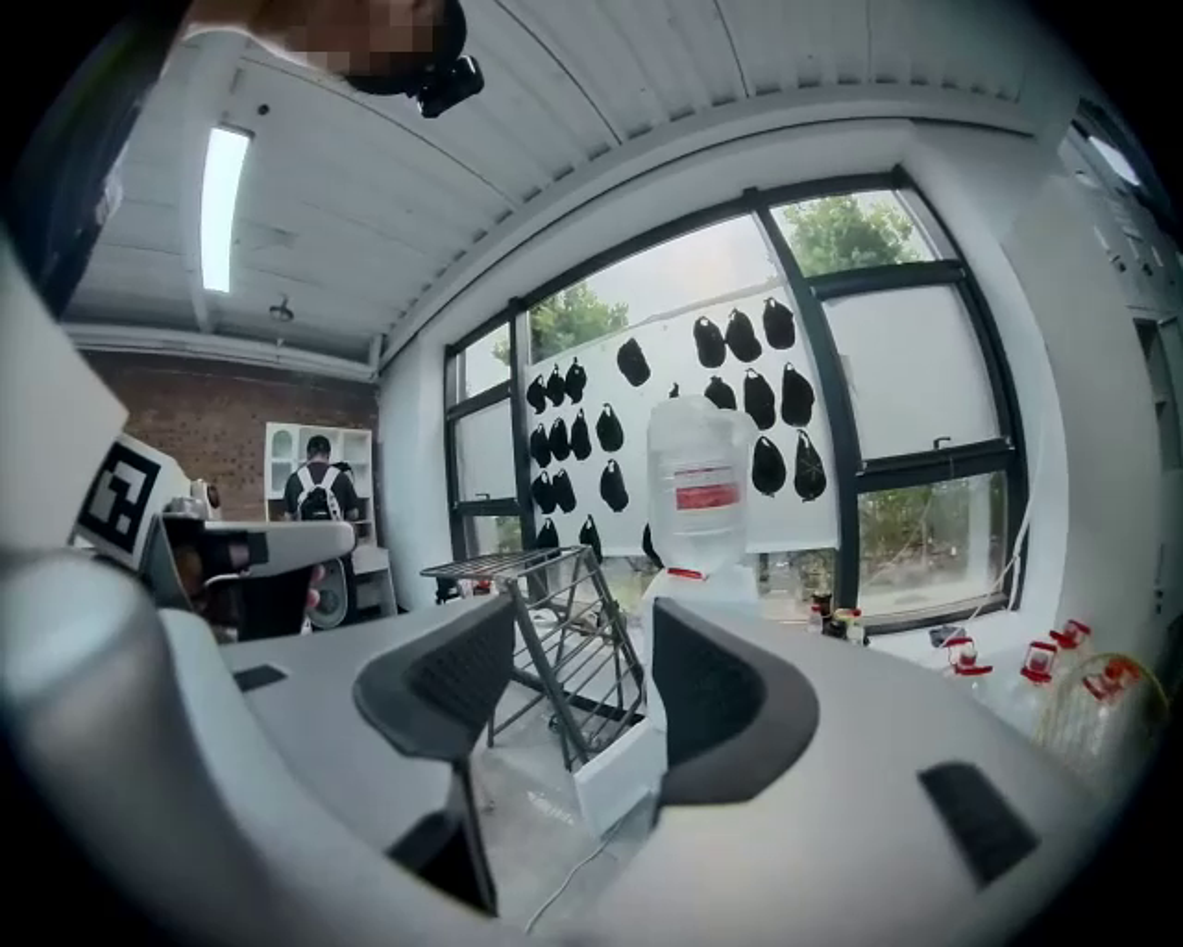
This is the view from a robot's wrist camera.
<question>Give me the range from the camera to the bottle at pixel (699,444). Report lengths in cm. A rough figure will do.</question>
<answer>The depth is 66 cm.</answer>
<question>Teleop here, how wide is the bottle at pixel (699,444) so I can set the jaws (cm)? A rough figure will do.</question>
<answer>roughly 26 cm</answer>
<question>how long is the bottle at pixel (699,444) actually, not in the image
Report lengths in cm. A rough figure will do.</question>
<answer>I'd put the bottle at pixel (699,444) at 44 cm.</answer>
